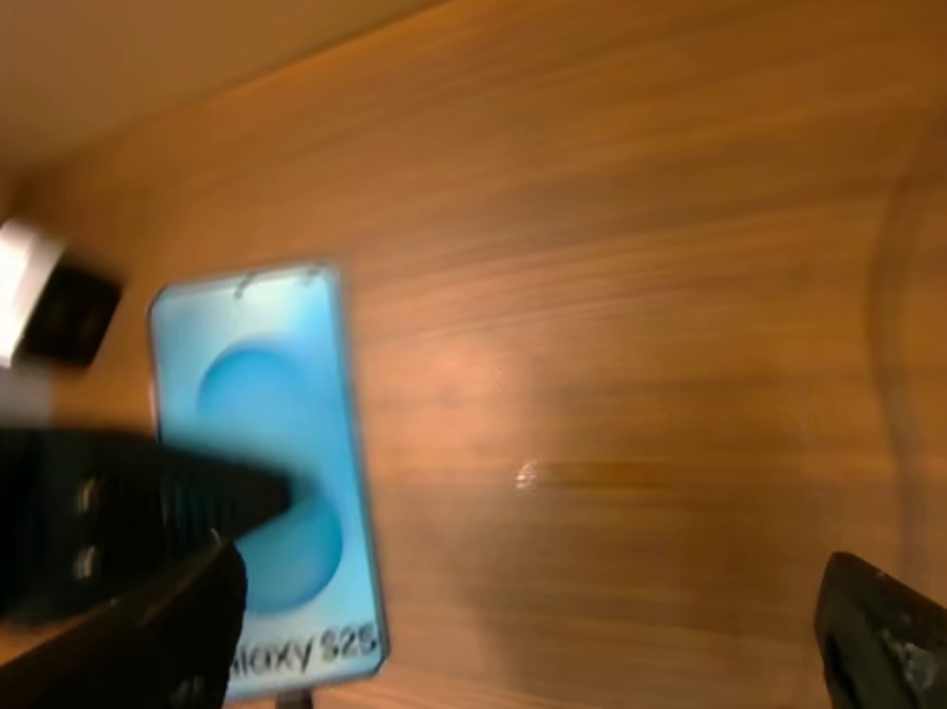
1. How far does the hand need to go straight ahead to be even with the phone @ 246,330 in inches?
6.2 inches forward.
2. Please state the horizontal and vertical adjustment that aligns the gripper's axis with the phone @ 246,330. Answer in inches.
It's 4.3 inches to the left and 1.2 inches down in the gripper's frame.
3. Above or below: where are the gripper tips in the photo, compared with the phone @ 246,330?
In the photo, the gripper tips are below the phone @ 246,330.
